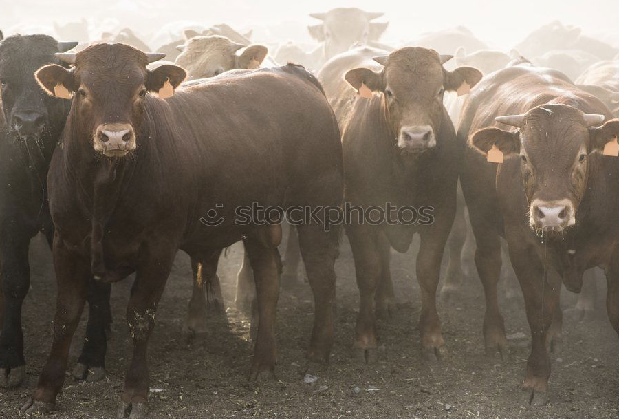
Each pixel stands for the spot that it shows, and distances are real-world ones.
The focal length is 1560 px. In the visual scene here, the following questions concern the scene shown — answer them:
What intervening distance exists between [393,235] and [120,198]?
3742mm

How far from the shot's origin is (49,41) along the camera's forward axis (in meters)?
10.2

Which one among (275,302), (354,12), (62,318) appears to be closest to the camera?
(62,318)

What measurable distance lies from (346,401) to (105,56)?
2.91 meters

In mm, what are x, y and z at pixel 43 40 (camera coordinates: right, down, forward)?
(-1730, -1101, 10155)

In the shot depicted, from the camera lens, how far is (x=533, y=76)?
40.4 feet

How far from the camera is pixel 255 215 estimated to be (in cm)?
1064

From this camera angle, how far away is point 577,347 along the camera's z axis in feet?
39.0

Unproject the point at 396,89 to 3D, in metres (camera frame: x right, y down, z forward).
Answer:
(0.63, -0.87, 11.24)

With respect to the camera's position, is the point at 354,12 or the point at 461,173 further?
the point at 354,12

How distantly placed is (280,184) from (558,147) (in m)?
2.37

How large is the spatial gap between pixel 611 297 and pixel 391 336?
2.82 meters

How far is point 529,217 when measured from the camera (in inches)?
376

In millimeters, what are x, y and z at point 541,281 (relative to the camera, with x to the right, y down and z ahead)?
(1547, 477, 10373)

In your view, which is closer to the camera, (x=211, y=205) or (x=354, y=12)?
(x=211, y=205)

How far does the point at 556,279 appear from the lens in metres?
10.9

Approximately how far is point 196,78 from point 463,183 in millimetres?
3763

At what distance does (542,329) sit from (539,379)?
1.13 ft

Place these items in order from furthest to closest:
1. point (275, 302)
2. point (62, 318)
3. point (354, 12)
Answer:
1. point (354, 12)
2. point (275, 302)
3. point (62, 318)

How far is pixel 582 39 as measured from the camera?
39863 mm

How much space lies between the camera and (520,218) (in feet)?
33.5

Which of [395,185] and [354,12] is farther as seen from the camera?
[354,12]

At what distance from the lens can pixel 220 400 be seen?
982 cm
